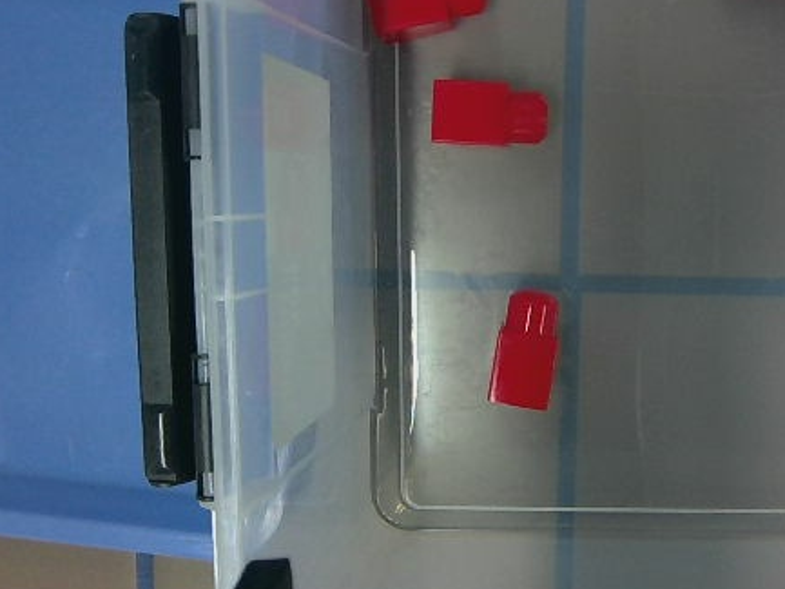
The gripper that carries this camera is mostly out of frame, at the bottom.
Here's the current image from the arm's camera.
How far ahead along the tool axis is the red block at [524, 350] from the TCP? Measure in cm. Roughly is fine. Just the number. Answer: 26
